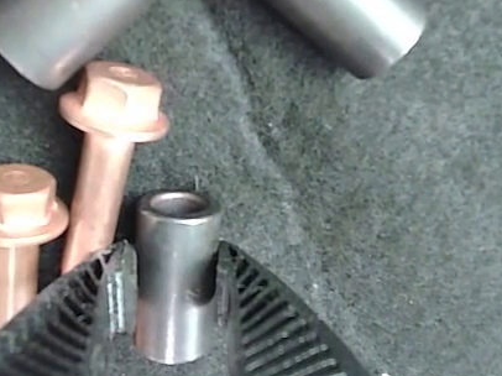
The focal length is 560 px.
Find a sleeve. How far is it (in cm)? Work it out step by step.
Pixel: (179, 286)
Edges: (170, 364), (180, 191)
Size in pixels = √((180 - 170)² + (364 - 191)²) = 173 px
Real size ≈ 3.9 cm
Distance from the camera = focal length × real size / size in pixels = 560 × 3.9 / 173 = 12.6 cm
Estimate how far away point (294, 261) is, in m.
0.140
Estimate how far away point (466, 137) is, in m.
0.128
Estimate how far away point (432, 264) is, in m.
0.140
